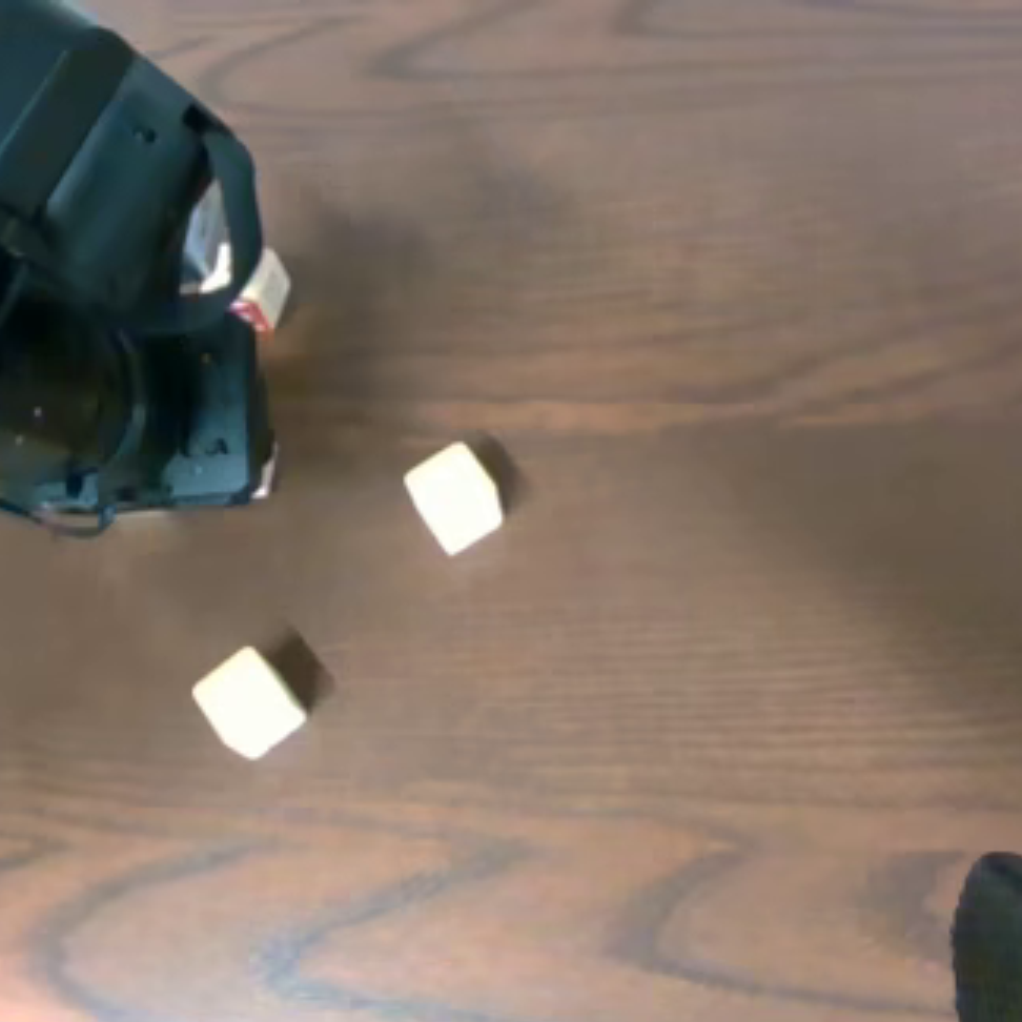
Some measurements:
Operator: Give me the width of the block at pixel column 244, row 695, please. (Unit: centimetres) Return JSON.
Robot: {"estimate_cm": 3.4}
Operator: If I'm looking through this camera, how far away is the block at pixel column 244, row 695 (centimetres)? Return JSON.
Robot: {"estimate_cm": 40.9}
